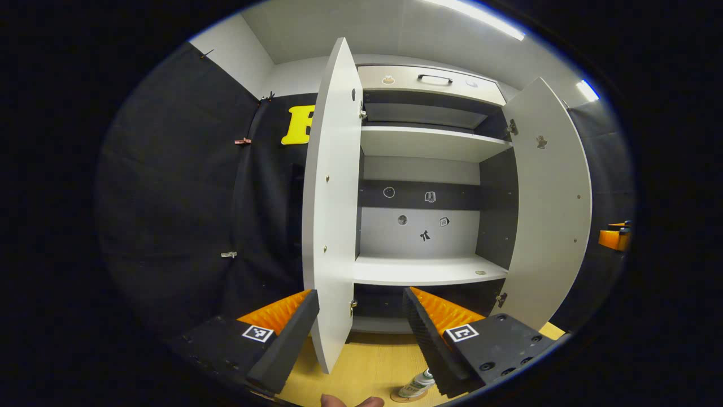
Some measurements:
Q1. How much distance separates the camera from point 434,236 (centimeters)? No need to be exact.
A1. It's roughly 69 cm from the lens.

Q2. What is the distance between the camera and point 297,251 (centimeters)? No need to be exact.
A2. Looks like 92 cm.

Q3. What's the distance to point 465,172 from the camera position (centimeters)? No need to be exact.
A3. The camera is 68 cm from point 465,172.

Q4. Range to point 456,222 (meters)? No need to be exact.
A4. Maybe 0.68 m.

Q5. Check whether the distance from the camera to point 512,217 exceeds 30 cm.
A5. Yes.

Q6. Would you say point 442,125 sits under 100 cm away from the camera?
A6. Yes.

